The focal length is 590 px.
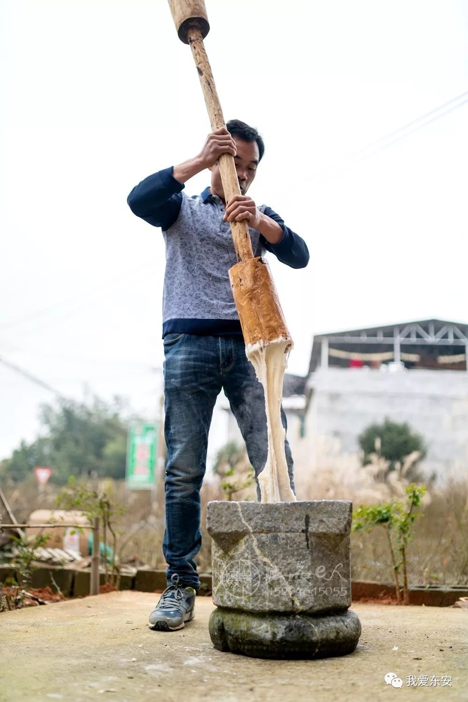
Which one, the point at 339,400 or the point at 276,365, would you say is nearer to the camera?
the point at 276,365

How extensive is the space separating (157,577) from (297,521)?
2457 millimetres

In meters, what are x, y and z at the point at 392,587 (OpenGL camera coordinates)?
(0.98, -1.47, -3.63)

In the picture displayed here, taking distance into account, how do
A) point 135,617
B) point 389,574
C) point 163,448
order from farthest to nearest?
point 163,448, point 389,574, point 135,617

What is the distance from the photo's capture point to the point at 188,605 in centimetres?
227

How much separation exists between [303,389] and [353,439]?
5.46 metres

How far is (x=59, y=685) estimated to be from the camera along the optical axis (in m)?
1.33

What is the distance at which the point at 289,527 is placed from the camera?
1.72m

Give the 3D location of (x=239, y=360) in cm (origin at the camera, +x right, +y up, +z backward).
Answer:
(2, -4, -245)

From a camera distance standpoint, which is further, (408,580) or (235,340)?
(408,580)

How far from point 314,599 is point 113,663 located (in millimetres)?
577

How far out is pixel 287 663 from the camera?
160cm

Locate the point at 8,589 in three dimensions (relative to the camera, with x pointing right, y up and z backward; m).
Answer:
(-1.22, -1.29, -3.18)

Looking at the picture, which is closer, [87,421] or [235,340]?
[235,340]

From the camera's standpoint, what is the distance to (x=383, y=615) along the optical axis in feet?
8.65

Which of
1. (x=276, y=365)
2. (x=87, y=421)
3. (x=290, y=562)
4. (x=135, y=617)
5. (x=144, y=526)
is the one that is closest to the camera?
(x=290, y=562)

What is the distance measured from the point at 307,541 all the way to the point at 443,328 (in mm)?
24367

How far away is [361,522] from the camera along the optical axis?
149 inches

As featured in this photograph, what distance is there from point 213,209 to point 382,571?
9.84ft

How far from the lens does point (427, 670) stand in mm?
1472

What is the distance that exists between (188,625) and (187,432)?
0.72 meters

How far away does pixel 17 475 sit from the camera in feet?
105

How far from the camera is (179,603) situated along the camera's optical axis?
2.22 m
